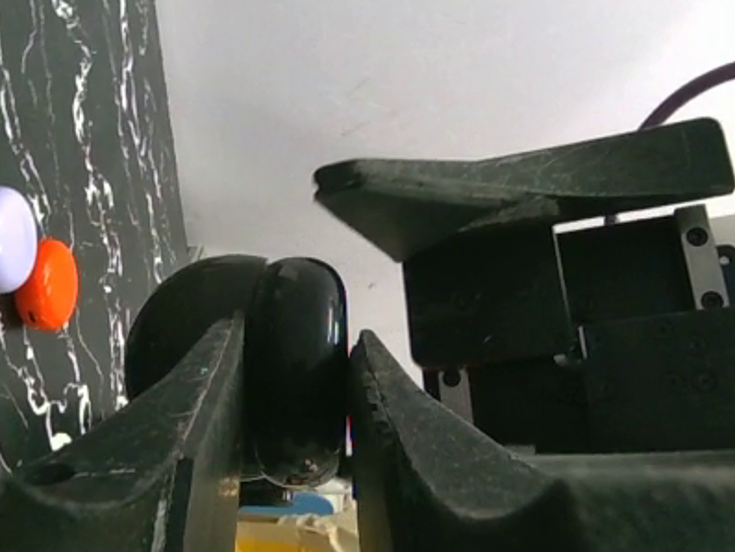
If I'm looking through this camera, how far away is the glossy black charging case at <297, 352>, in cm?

I'd estimate 13.6 centimetres.

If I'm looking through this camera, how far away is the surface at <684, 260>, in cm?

I'd estimate 22.5 centimetres.

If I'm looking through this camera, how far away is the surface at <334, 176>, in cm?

I'd estimate 16.8 centimetres.

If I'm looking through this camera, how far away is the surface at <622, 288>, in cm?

I'd estimate 23.4 centimetres.

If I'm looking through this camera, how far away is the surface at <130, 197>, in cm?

I'd estimate 57.5 centimetres.

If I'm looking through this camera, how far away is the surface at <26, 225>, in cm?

I'd estimate 33.1 centimetres.

